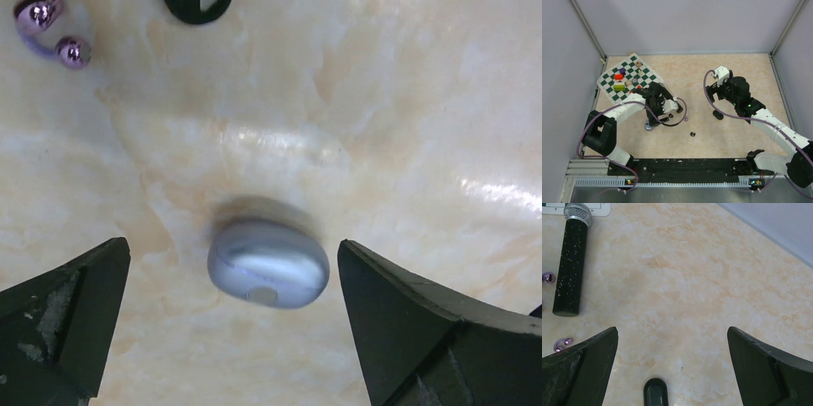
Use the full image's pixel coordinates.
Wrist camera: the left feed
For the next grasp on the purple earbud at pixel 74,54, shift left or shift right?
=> Left
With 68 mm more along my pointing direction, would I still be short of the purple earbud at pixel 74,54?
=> Nope
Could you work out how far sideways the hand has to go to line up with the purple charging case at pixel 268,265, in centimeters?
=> Right: 1.9 cm
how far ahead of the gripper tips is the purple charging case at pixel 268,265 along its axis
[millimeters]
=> 10 mm
